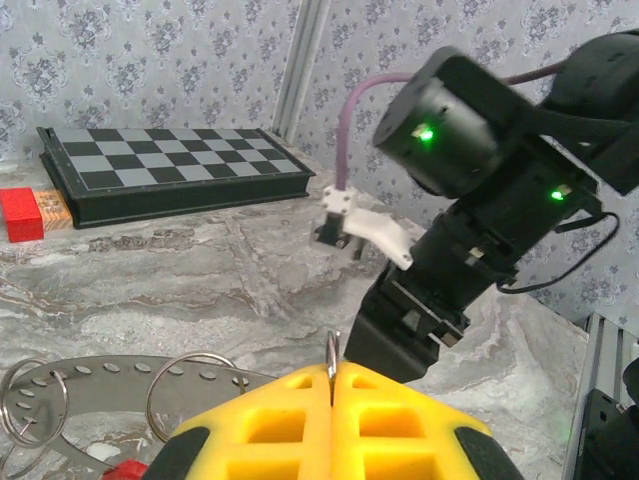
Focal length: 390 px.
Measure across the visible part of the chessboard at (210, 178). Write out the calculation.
Actual size ≈ 35.9 cm
Edge pixels: (50, 177), (308, 179)
Apparent size = √((308 - 50)² + (179 - 177)²) = 258 px
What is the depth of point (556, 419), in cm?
43.1
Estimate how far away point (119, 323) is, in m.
0.363
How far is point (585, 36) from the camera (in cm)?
56.7
